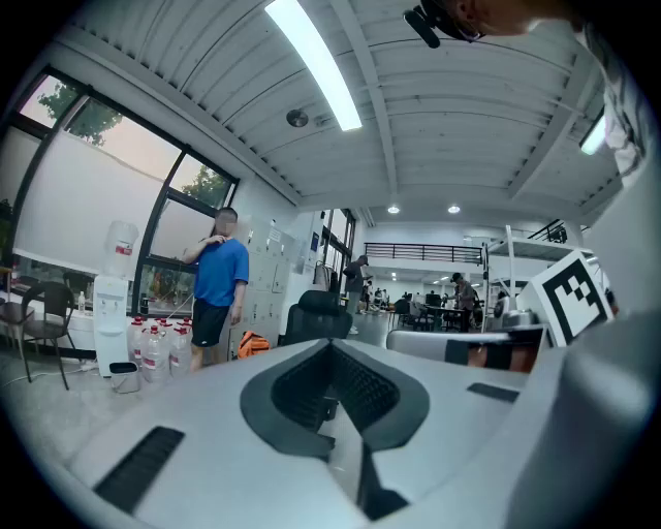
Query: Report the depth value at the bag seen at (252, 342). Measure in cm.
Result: 80.2 cm, roughly.
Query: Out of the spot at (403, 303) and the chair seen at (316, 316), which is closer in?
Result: The chair seen at (316, 316) is closest.
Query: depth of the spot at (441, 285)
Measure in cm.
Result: About 479.4 cm from the camera.
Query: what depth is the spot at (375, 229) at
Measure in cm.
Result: The camera is 547.0 cm from the spot at (375, 229).
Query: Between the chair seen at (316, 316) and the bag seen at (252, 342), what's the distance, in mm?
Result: About 506 mm.
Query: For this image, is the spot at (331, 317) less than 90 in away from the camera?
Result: yes
